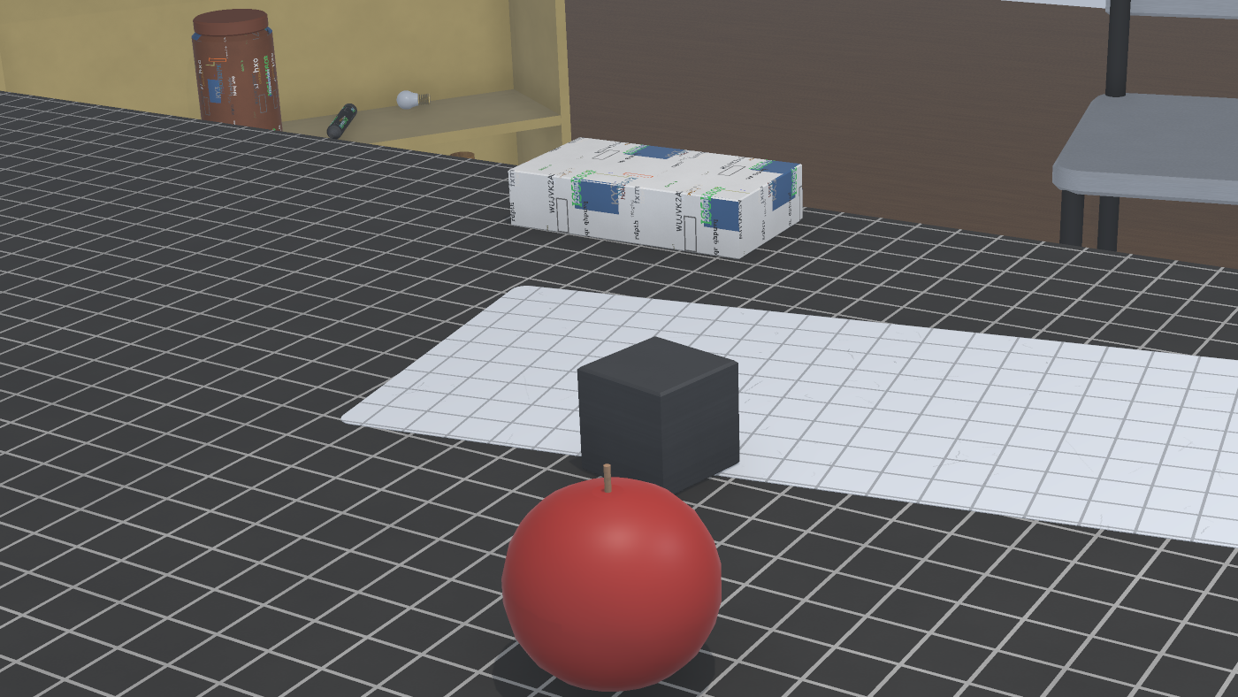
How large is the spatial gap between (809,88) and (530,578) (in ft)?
13.72

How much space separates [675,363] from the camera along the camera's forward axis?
0.87 metres

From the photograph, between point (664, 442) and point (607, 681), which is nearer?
point (607, 681)

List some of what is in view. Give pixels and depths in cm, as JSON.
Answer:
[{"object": "box", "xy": [657, 196], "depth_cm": 117.4}]

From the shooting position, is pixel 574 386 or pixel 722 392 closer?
pixel 722 392

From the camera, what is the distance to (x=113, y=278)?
1171 millimetres

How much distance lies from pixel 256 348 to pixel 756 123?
350.2 cm

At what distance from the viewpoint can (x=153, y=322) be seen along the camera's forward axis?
1096 mm

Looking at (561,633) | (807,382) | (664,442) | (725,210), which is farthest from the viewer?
(725,210)

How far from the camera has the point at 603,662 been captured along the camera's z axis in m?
0.68

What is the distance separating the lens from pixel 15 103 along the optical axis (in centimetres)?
160.1

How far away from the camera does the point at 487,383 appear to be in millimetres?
991

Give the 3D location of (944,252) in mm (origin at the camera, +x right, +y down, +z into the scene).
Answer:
(193, -57, 1157)

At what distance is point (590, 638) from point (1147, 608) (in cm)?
22.8

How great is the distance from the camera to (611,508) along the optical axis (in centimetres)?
68.6

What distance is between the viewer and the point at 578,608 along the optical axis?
0.67 m

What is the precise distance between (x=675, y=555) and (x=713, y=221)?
1.653 ft

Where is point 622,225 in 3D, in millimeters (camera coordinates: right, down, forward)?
(2, -75, 1194)
